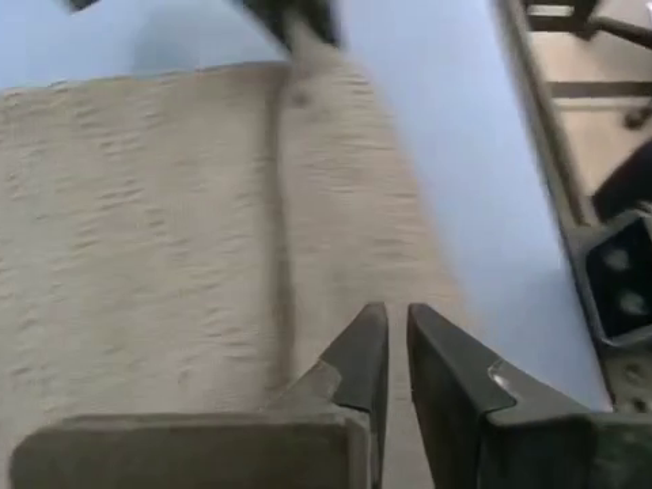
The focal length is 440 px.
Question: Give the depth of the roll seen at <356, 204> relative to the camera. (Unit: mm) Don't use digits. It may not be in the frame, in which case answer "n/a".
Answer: n/a

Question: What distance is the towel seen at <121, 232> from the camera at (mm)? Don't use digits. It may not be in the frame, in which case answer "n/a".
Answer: one hundred ninety-eight millimetres

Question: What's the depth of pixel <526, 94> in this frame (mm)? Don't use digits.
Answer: two hundred fifty-three millimetres

